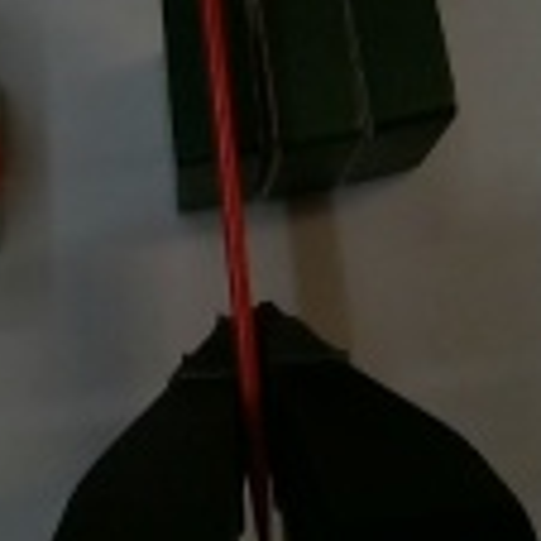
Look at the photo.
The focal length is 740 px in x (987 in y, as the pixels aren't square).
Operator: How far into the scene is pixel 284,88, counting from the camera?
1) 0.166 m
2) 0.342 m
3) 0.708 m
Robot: 1
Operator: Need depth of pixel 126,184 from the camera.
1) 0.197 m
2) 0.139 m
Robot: 1
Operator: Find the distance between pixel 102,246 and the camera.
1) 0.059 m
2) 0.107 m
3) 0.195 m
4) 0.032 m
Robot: 3
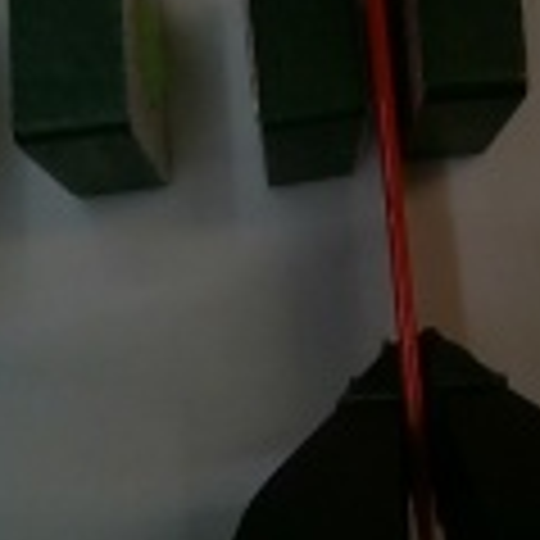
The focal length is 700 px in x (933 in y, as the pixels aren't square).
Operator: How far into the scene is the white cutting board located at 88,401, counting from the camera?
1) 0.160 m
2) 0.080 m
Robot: 1
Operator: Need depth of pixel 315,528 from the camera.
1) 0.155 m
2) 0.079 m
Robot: 2
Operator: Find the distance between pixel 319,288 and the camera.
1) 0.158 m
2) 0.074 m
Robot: 1
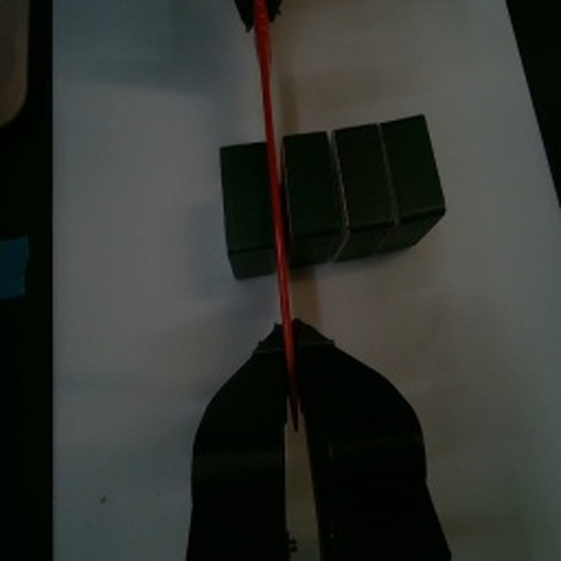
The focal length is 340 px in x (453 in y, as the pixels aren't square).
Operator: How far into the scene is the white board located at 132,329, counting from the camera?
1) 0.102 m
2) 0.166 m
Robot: 2
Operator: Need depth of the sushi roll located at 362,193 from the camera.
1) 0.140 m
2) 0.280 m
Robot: 1
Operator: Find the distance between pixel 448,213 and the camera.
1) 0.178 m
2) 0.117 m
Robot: 1
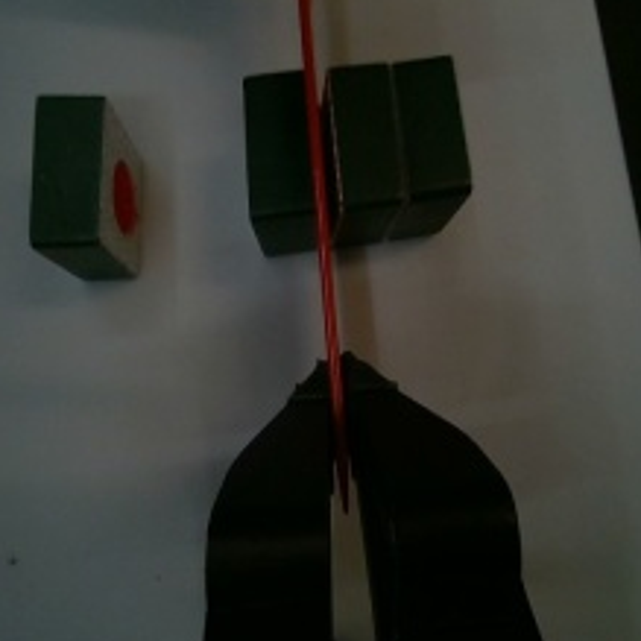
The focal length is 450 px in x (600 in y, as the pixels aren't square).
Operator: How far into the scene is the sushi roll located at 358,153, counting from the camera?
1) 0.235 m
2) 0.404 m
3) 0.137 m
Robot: 3
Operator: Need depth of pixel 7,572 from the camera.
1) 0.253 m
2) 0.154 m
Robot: 2
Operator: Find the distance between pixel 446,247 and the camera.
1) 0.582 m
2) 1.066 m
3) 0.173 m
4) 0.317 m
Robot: 3
